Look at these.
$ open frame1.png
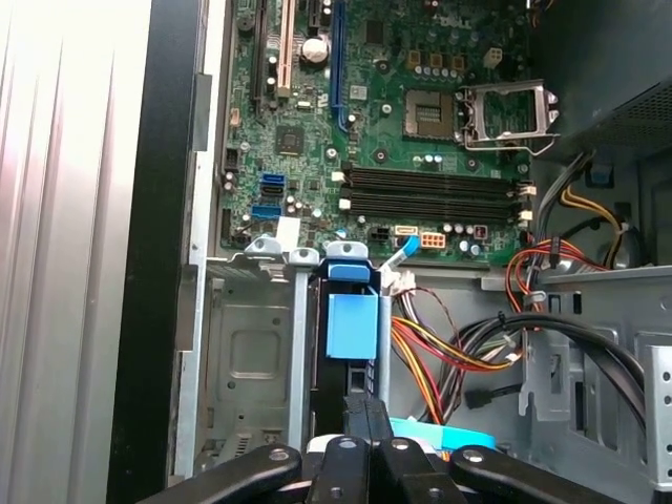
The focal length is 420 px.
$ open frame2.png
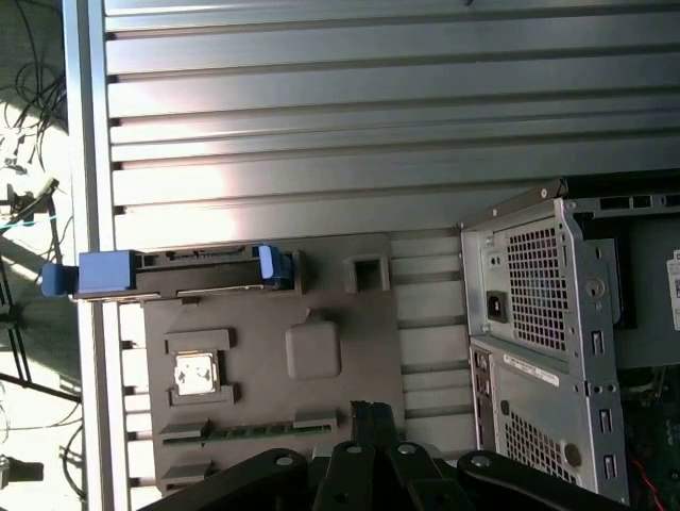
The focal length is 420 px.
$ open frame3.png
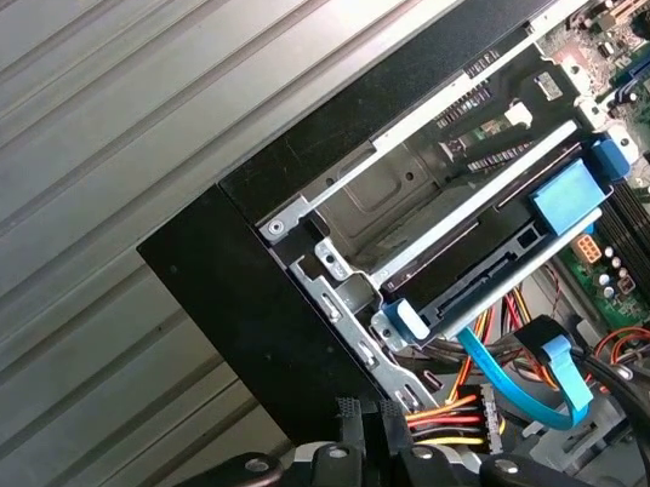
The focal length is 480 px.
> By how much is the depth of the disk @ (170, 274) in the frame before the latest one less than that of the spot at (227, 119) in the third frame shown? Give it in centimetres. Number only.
11.9
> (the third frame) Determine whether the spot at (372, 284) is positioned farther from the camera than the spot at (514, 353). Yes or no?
No
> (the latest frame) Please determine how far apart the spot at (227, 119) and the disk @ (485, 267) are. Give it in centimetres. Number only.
21.9
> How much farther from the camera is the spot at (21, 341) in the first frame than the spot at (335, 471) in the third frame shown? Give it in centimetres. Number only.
20.4
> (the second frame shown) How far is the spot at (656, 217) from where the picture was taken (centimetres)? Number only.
22.1
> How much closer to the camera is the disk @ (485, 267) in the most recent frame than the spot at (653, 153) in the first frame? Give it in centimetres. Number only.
14.8
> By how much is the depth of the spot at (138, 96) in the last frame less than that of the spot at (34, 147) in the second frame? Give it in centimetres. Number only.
84.8
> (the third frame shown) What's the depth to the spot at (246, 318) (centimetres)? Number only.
16.6
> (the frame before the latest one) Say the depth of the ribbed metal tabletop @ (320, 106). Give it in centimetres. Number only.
38.2
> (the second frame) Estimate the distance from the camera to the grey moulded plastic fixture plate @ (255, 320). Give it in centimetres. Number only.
36.6
